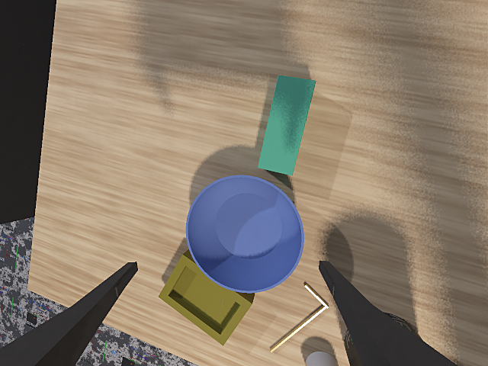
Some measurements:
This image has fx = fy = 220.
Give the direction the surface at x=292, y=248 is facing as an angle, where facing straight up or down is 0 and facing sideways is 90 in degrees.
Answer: 57
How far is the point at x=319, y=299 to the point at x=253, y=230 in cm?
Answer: 9.3
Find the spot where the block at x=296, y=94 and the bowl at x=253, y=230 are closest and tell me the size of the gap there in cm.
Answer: 0.9
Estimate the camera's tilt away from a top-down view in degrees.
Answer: 13
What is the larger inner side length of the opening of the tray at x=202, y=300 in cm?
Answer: 6.8
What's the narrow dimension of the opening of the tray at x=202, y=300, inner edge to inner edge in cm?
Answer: 4.2
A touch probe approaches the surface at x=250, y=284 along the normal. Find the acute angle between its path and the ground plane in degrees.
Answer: 20
